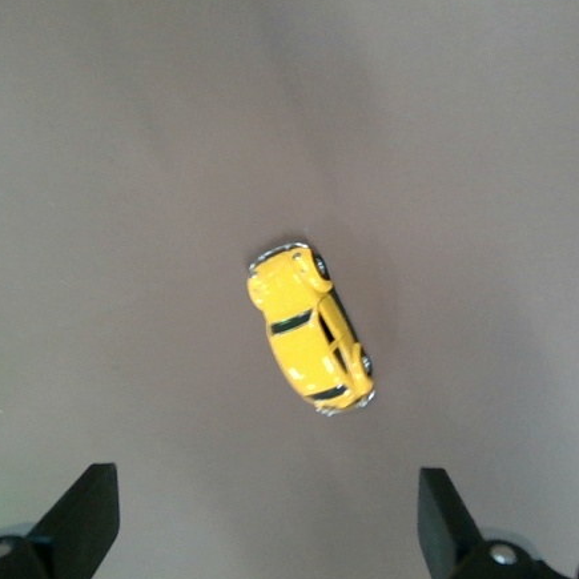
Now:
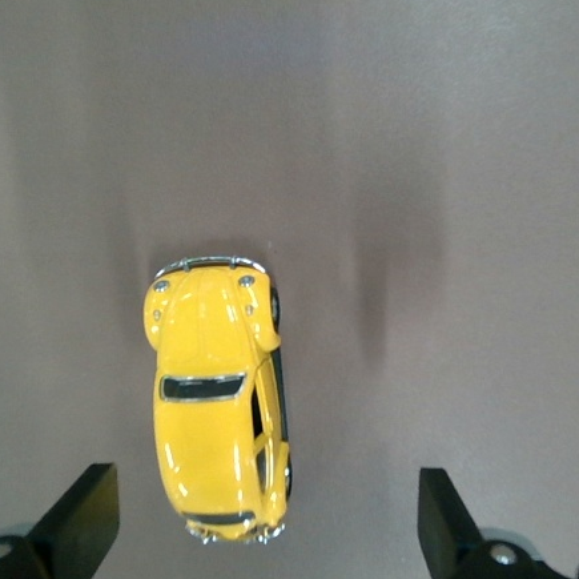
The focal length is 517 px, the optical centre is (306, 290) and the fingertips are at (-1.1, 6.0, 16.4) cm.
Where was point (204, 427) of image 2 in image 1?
[298, 344]
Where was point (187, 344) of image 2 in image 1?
[276, 302]
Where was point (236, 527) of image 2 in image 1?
[341, 398]
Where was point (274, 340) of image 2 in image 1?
[326, 284]
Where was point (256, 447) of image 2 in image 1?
[331, 347]
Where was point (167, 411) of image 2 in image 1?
[277, 341]
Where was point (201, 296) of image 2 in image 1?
[276, 273]
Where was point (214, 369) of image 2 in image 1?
[295, 311]
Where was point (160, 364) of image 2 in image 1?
[266, 317]
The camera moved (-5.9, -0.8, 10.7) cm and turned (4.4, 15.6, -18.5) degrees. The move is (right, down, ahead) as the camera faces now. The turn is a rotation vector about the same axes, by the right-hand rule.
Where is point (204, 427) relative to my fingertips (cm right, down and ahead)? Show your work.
Match in image 1: (298, 344)
Lens distortion: small
Corrected for the turn = (298, 344) rotated by (-4.4, -15.6, 18.5) degrees = (130, 358)
Parallax in x = 130 - 204 = -74 px
Pixels from centre = 130 - 306 = -176 px
Depth = (focal length * move right - pixels from centre * move ahead) / parallax = (517 * (-5.9) - (-176) * 10.7) / (-74) = (-3050.3 - (-1883.2)) / (-74) = -1167.1 / (-74) = 15.8 cm
Right of the camera = (x - centre x) * depth / focal length = (204 - 306) * 15.8 / 517 = -3.1 cm
Down from the camera = (y - centre y) * depth / focal length = (427 - 290) * 15.8 / 517 = 4.2 cm
Offset = (right, down, depth) - fingertips = (-3.1, 4.2, 15.8) - (-1.1, 6.0, 16.4) = (-2.0, -1.8, -0.6) cm
Between the fingers? no
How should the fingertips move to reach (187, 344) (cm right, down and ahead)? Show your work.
Match in image 1: (276, 302)
Lens distortion: small
Corrected for the turn = (276, 302) rotated by (-4.4, -15.6, 18.5) degrees = (122, 309)
Parallax in x = 122 - 187 = -65 px
Pixels from centre = 122 - 306 = -184 px
Depth = (focal length * move right - pixels from centre * move ahead) / parallax = (517 * (-5.9) - (-184) * 10.7) / (-65) = (-3050.3 - (-1968.8)) / (-65) = -1081.5 / (-65) = 16.6 cm
Right of the camera = (x - centre x) * depth / focal length = (187 - 306) * 16.6 / 517 = -3.8 cm
Down from the camera = (y - centre y) * depth / focal length = (344 - 290) * 16.6 / 517 = 1.7 cm
Offset = (right, down, depth) - fingertips = (-3.8, 1.7, 16.6) - (-1.1, 6.0, 16.4) = (-2.7, -4.3, 0.2) cm
Between the fingers? no
